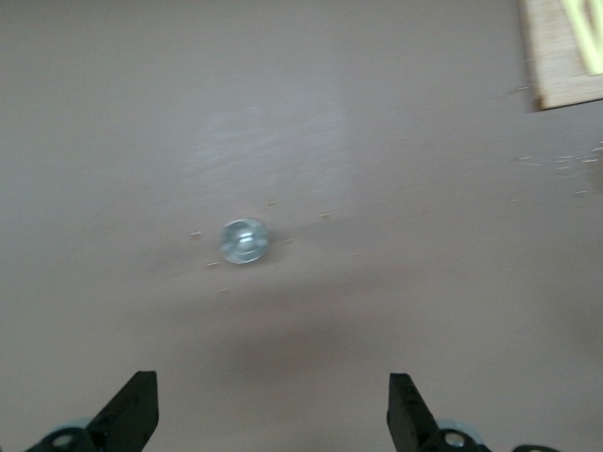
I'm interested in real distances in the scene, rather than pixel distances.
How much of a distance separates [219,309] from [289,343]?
11.2 cm

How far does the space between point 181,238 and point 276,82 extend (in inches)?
9.83

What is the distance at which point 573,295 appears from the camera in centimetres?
58.6

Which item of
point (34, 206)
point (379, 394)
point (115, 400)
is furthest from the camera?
point (379, 394)

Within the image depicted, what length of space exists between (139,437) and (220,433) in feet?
1.629

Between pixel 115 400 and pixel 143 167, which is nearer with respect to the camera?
pixel 115 400

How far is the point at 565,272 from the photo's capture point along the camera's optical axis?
22.92 inches

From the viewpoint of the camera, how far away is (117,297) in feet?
1.772

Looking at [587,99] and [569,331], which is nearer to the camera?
[587,99]

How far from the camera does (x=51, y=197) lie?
1.719ft

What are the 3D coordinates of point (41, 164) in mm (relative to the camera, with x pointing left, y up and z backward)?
(347, 83, -520)

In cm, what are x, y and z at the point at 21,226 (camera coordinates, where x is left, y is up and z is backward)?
(37.8, 0.0, -52.4)

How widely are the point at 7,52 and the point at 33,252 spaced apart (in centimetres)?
26.4

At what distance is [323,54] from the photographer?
0.535 metres

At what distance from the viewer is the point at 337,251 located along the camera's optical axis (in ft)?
1.825

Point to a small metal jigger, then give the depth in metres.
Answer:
[243, 241], 0.546 metres

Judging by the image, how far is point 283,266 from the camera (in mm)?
553

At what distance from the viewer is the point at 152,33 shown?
51.8 centimetres
